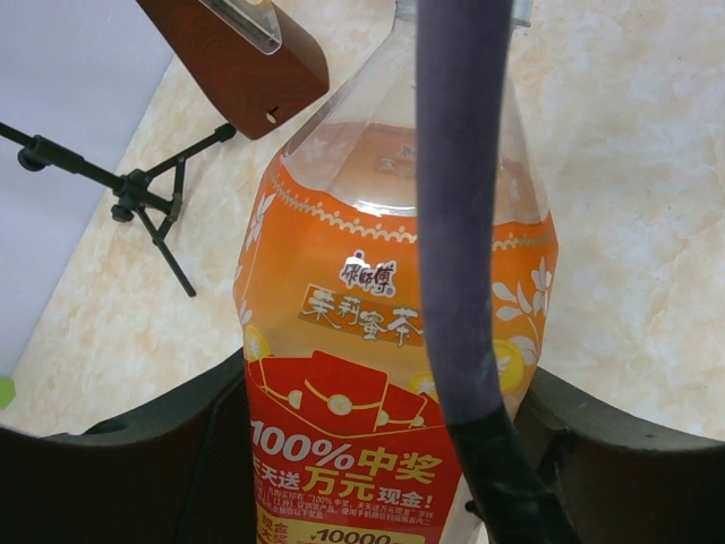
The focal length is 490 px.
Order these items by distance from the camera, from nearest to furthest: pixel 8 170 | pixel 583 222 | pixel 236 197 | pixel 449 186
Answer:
pixel 449 186
pixel 583 222
pixel 236 197
pixel 8 170

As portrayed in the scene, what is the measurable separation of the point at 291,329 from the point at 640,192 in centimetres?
29.8

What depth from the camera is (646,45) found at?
1.095ft

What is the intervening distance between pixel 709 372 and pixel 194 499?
286mm

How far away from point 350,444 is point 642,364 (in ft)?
0.814

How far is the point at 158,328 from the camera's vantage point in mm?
508

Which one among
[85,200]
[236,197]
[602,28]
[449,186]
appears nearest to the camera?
[449,186]

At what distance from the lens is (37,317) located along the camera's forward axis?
2.075 feet

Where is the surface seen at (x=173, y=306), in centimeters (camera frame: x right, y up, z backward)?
(-19.3, -3.5, -50.5)

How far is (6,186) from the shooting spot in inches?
22.25

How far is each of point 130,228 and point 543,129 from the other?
47.4 centimetres

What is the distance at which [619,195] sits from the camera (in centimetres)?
31.3

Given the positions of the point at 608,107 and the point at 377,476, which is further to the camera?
the point at 608,107

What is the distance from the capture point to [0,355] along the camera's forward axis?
0.613m

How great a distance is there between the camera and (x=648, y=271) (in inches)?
11.48

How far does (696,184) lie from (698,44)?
0.334ft

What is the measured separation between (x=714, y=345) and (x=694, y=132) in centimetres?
13.5

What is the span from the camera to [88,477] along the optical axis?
5.1 centimetres

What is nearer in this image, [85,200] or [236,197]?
[236,197]

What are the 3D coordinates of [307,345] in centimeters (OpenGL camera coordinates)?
(-1.0, -1.3, -8.7)

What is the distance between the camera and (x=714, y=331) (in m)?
0.266

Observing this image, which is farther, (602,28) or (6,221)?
(6,221)

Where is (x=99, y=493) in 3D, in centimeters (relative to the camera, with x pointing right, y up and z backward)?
(-2.8, -2.4, -5.2)
